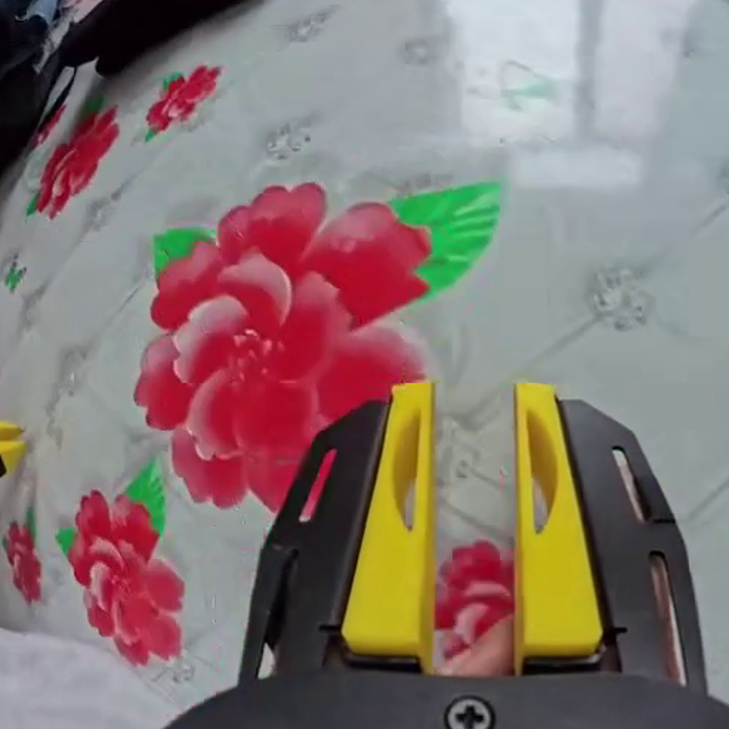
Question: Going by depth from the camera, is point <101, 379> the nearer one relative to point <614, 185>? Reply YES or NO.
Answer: NO

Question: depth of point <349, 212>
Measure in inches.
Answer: 9.0 inches

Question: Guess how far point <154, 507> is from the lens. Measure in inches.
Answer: 9.1 inches

